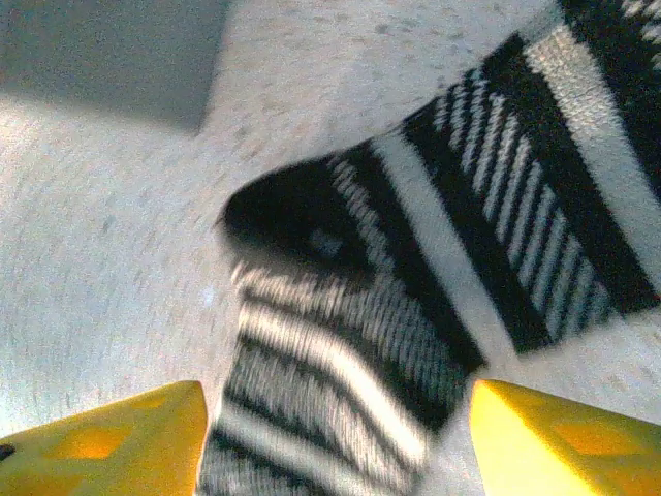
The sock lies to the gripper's right.
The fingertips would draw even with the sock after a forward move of 44 mm.
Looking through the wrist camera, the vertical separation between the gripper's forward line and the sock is 29 mm up.
